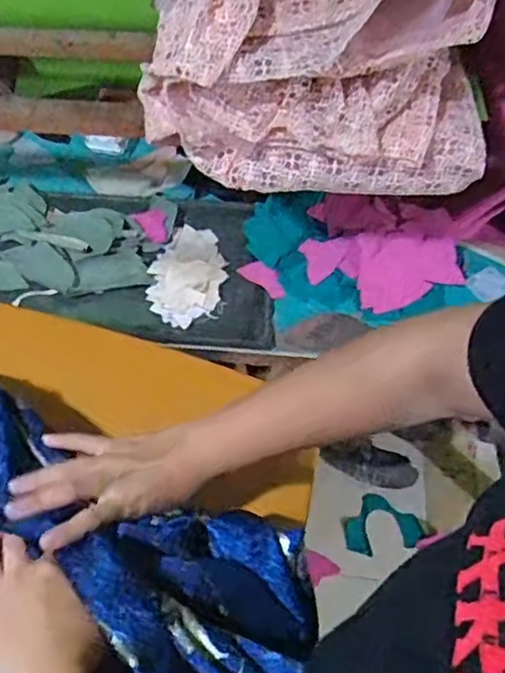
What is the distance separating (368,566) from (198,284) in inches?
29.80

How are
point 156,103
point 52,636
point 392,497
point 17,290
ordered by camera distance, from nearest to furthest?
point 52,636 < point 156,103 < point 17,290 < point 392,497

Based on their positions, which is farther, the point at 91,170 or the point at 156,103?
the point at 91,170

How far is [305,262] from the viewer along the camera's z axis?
90.0 cm

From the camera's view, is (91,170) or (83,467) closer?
(83,467)

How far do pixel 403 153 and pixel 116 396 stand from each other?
1.275 feet

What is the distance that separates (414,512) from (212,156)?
0.964 meters

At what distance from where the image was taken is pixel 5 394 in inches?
23.05

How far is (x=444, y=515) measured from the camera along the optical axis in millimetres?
1374

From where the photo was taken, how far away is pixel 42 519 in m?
0.478

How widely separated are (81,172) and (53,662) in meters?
0.755

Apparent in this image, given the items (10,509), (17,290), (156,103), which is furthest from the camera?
(17,290)

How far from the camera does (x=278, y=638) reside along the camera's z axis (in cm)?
50.6

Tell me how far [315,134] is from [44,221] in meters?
0.460

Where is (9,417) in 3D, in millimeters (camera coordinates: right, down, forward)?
(-213, 70, 572)

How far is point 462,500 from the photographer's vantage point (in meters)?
1.369

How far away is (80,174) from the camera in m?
0.993

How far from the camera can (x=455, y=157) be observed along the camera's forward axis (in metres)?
0.633

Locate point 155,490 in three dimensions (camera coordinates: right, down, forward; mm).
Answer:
(-74, 115, 506)

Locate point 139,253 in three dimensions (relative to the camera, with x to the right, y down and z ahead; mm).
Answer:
(-155, -114, 892)

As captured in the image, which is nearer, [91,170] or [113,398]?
[113,398]

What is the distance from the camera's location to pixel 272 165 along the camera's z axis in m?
0.645

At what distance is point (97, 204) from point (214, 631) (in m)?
0.664
